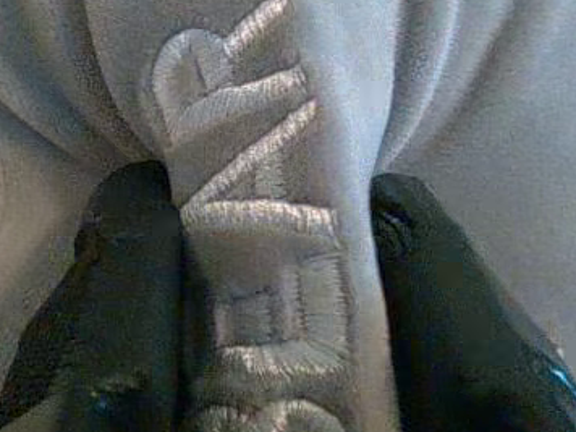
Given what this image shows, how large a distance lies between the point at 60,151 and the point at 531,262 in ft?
0.255

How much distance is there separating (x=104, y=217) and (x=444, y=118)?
0.058 meters

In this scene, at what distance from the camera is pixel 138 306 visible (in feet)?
0.210

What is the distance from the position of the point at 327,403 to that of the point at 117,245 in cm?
2.7

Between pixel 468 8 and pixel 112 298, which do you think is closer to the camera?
pixel 112 298

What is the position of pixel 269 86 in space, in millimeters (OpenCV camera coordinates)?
(-2, -15, 78)

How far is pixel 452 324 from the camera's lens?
64mm

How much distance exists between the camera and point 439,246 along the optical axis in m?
0.073

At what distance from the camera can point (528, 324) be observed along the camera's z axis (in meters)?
0.067

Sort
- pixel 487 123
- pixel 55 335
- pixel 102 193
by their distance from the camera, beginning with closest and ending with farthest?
pixel 55 335 → pixel 102 193 → pixel 487 123

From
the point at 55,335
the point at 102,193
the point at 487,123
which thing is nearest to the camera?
the point at 55,335

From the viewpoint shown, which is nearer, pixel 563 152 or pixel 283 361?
pixel 283 361

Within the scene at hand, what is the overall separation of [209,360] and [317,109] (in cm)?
3.0

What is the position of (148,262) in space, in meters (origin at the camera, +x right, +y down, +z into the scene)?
(-0.015, 0.005, 0.069)

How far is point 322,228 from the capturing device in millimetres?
71

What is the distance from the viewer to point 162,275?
2.72 inches

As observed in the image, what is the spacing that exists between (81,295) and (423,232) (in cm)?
3.7

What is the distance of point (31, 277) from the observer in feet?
0.332

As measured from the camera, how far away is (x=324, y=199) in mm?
73

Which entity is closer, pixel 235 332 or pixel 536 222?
pixel 235 332

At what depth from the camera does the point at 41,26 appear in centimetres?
9.2

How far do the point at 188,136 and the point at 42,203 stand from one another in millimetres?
39

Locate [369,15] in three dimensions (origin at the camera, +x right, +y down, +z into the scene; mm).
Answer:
(11, -26, 87)
